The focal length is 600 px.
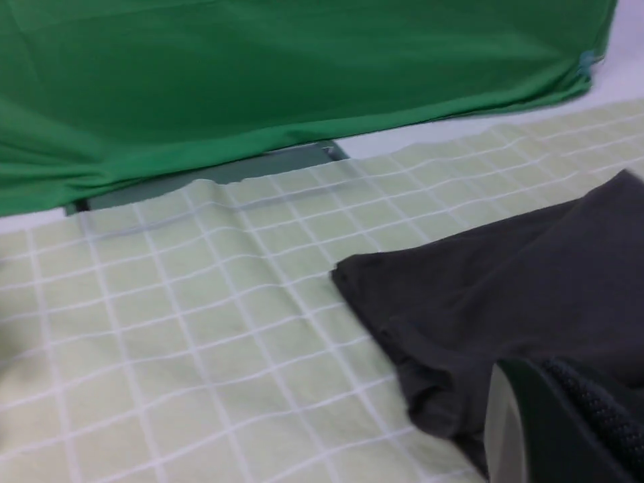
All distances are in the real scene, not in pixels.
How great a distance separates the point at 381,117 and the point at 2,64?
39.2cm

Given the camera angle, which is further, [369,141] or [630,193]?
[369,141]

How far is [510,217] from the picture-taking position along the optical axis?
1.925 feet

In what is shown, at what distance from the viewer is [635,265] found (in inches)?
19.39

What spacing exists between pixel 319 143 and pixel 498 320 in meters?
0.324

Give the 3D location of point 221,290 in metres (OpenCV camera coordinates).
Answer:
(-0.082, 0.040, 0.490)

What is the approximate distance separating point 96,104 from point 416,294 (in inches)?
13.38

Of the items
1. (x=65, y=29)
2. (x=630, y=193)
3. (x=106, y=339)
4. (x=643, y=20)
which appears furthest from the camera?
(x=643, y=20)

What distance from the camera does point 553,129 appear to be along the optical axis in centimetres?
76.5

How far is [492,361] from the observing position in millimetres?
369

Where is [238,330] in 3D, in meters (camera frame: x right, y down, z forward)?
(-0.064, 0.068, 0.458)

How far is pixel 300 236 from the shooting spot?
551 millimetres

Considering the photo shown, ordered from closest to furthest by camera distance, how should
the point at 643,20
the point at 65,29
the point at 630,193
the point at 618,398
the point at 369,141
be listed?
the point at 618,398 < the point at 65,29 < the point at 630,193 < the point at 369,141 < the point at 643,20

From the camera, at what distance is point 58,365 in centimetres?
42.2

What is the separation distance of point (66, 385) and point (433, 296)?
273 mm

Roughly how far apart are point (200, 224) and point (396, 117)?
0.941ft

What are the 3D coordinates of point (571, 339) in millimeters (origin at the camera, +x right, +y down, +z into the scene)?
(171, 67, 421)

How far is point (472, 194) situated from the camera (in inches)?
24.73

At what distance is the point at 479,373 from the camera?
360mm

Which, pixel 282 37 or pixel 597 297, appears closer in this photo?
pixel 597 297

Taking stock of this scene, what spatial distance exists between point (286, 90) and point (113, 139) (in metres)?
0.182

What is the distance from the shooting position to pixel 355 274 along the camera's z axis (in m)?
0.481

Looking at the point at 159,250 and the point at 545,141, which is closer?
the point at 159,250
